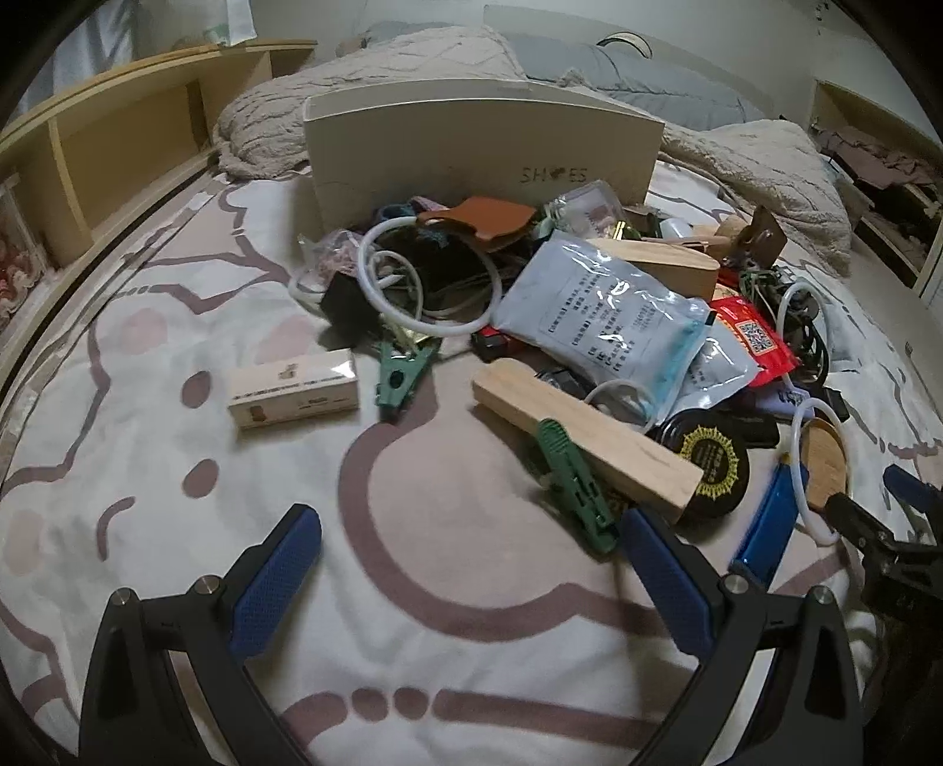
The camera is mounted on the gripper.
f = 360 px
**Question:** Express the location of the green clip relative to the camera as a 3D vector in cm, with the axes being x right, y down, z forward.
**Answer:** (3.6, 2.8, 11.5)

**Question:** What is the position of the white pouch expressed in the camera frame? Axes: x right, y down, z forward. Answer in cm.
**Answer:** (6.4, -4.3, 16.0)

